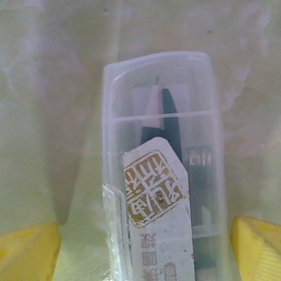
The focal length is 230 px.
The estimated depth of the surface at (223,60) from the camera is 9.7 centimeters.
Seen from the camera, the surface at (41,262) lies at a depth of 7.9 centimeters.
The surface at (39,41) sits 9.2 centimeters from the camera.
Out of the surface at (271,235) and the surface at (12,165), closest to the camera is the surface at (271,235).
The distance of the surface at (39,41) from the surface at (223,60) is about 7.7 centimeters.
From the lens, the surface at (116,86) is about 9.1 centimeters away.
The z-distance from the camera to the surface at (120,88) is 9.1 centimeters.
